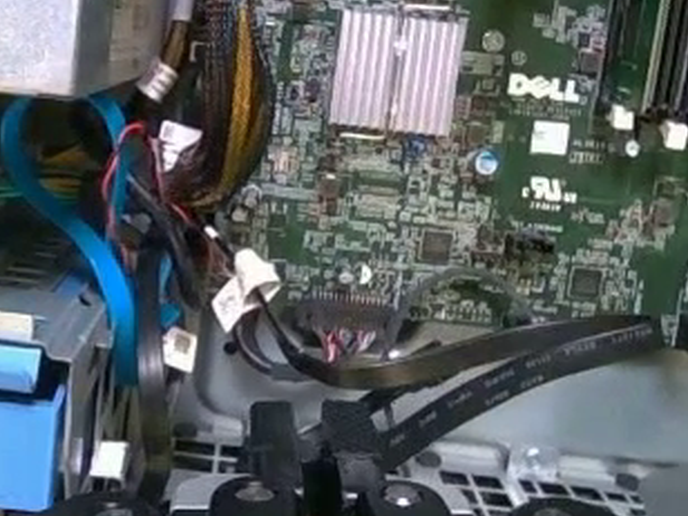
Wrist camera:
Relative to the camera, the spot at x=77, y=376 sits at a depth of 21 cm.
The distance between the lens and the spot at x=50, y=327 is 20 cm.
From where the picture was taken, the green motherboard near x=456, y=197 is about 33 cm away.
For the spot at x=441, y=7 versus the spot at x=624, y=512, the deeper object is the spot at x=624, y=512.
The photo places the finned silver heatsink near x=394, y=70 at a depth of 31 cm.
